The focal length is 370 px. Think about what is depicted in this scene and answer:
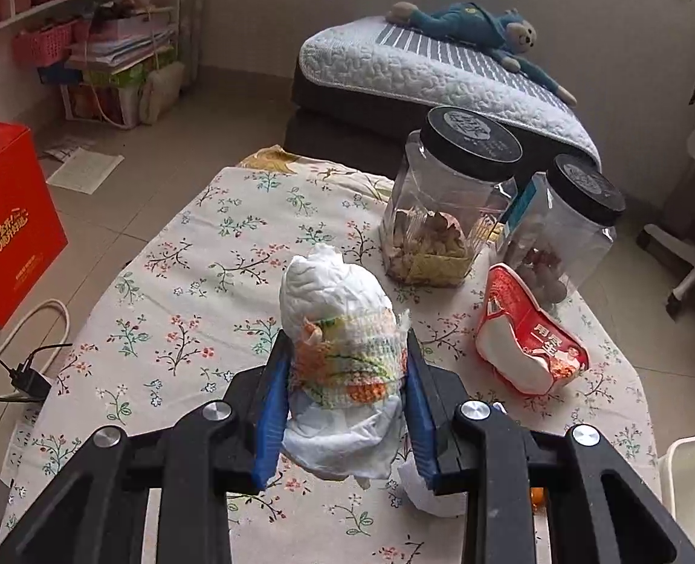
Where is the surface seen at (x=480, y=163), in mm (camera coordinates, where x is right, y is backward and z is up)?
(105, -270, 91)

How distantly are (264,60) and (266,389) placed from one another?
1.28 m

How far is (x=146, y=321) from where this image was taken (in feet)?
0.99

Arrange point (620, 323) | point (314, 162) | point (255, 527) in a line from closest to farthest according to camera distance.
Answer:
point (255, 527) → point (314, 162) → point (620, 323)

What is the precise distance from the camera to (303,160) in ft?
1.58

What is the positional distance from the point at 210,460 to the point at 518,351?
28.5 centimetres

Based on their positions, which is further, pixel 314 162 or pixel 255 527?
pixel 314 162

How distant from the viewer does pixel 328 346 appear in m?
0.10

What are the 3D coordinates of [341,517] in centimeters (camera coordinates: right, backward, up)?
(-0.4, -23.5, -17.4)

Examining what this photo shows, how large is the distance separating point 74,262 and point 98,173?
31.4cm

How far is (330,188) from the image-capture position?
0.44m

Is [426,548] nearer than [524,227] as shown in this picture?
Yes

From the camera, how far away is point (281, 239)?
0.39m

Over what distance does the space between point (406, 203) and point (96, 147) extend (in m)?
0.99

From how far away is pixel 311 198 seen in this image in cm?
43.3

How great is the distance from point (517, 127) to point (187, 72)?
1074 millimetres

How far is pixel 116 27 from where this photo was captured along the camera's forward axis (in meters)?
0.67

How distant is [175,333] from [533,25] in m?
1.20

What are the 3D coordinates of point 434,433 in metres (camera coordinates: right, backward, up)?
(0.019, -0.076, -0.034)

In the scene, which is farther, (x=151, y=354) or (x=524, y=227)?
(x=524, y=227)

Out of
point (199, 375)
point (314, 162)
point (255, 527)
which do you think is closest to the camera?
point (255, 527)

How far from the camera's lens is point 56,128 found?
88.5cm

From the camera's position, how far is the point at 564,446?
0.07 m
